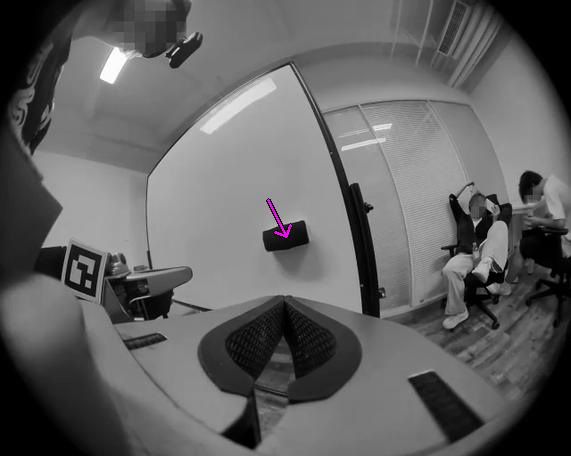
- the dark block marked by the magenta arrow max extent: 10 centimeters.
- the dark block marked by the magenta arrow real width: 5 centimeters.
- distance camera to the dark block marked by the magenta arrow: 29 centimeters.
